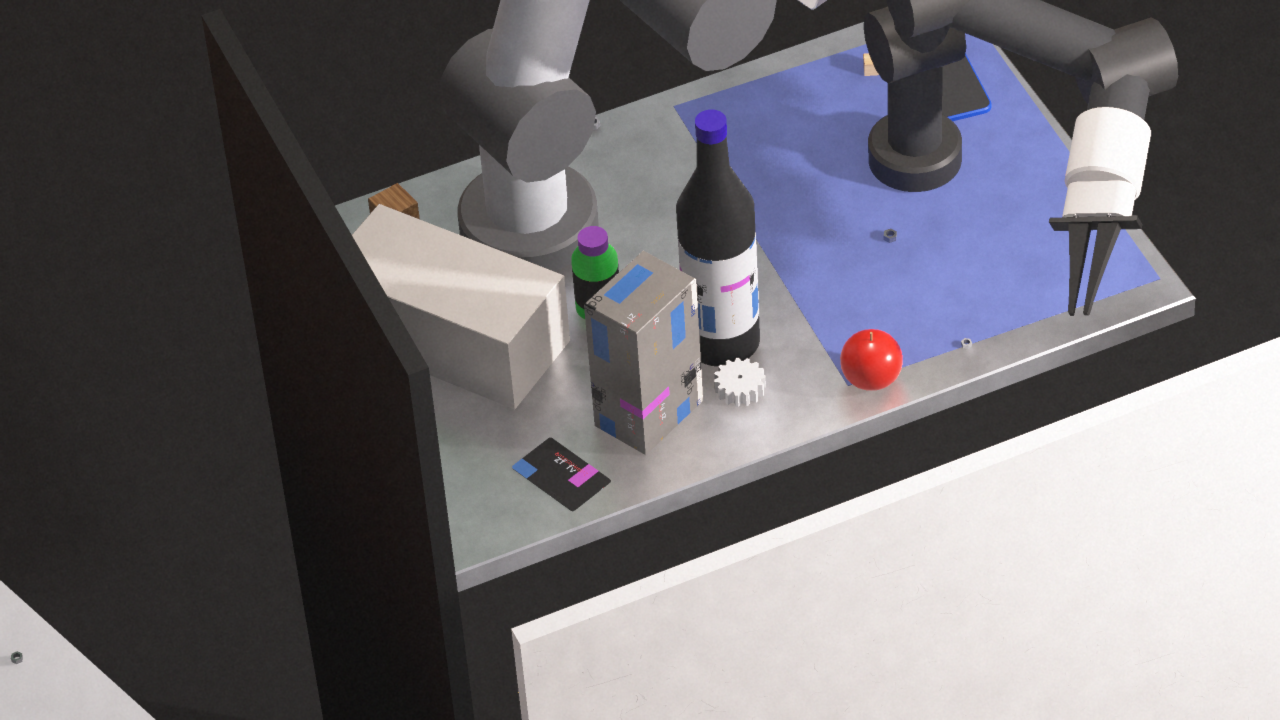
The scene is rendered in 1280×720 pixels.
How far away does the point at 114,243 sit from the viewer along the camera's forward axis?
545.3cm

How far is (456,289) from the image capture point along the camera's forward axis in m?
4.024

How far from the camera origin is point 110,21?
18.889 ft

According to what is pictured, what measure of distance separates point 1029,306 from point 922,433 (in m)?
1.058

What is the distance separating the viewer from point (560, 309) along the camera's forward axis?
4051mm

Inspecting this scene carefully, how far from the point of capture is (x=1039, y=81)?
18.296 ft

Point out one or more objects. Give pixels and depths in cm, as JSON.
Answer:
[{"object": "bottle", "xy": [719, 247], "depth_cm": 394.2}, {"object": "card", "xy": [561, 474], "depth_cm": 397.6}]

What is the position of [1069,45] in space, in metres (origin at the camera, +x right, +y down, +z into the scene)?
(0.421, -0.308, 4.008)

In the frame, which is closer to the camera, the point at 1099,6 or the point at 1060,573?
the point at 1060,573

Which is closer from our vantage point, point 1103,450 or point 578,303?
point 1103,450

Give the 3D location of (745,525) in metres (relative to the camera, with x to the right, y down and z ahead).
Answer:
(0.130, 0.205, 5.057)

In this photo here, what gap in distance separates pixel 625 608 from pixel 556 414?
16.97 inches

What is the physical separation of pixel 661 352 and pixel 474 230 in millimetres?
334

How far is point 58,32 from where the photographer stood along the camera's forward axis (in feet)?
18.855

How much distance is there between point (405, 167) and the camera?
5.524 metres

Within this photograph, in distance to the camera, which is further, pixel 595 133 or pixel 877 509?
pixel 595 133

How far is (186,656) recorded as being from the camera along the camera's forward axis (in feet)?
16.270

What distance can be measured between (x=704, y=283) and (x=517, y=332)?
0.188 meters
